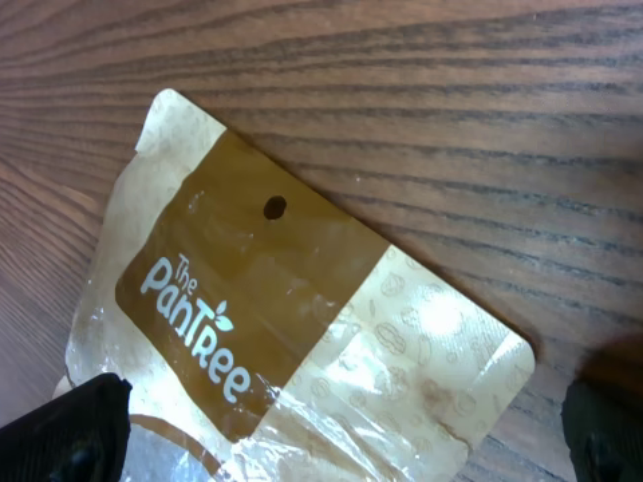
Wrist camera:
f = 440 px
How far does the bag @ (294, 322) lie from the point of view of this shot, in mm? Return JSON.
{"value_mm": 126}
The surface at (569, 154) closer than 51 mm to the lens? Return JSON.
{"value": false}
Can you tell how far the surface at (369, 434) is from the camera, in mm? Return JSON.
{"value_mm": 115}
